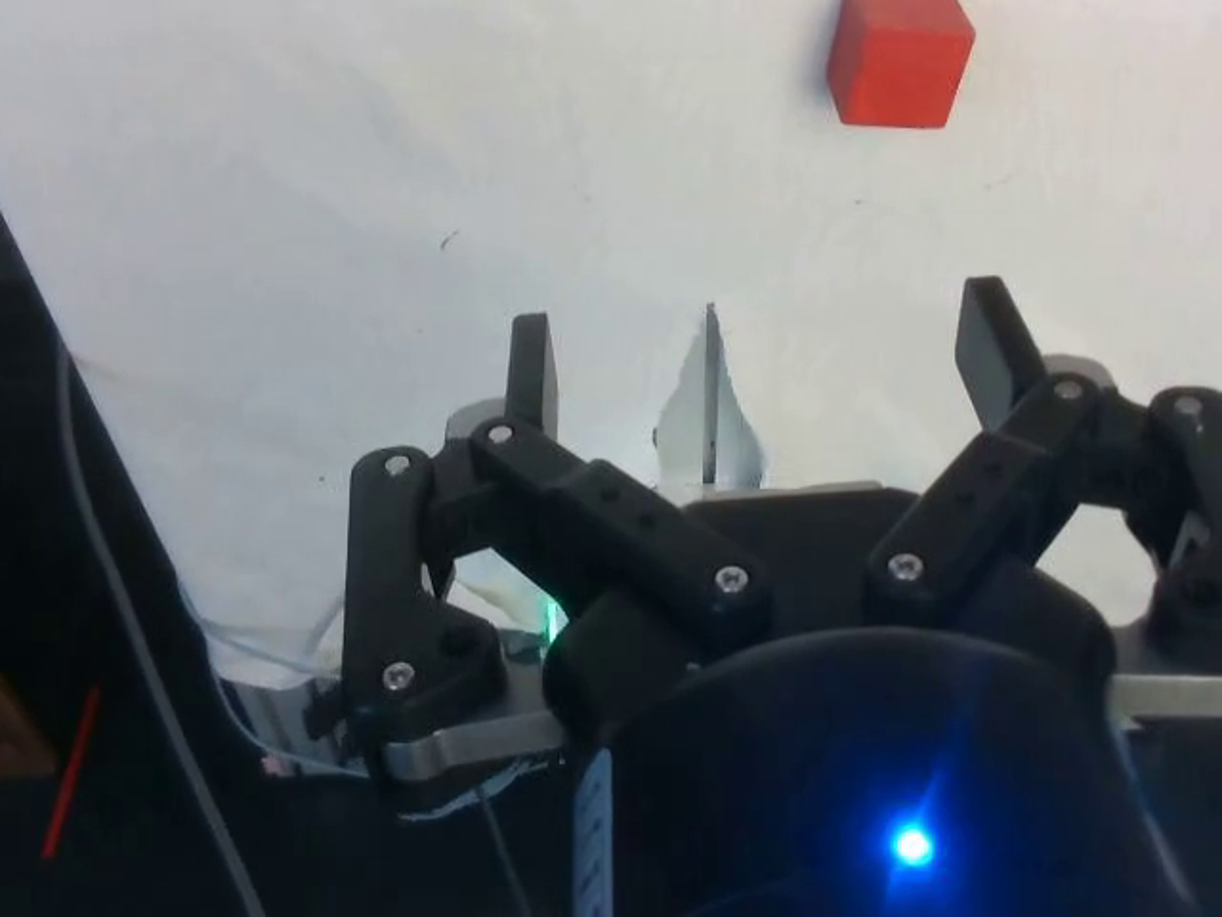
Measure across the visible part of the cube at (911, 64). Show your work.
Real size ~ 7.0 cm
Edge pixels: (825, 64), (967, 64)
Apparent size = 967 - 825 = 142 px
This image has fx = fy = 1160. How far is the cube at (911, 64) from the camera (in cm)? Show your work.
Distance = focal length * real size / apparent size = 1160 * 7.0 / 142 = 57.2 cm
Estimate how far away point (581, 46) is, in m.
0.564
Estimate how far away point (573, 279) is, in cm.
66.4
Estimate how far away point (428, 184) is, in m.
0.616
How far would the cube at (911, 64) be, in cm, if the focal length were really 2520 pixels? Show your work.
Distance = focal length * real size / apparent size = 2520 * 7.0 / 142 = 124.2 cm
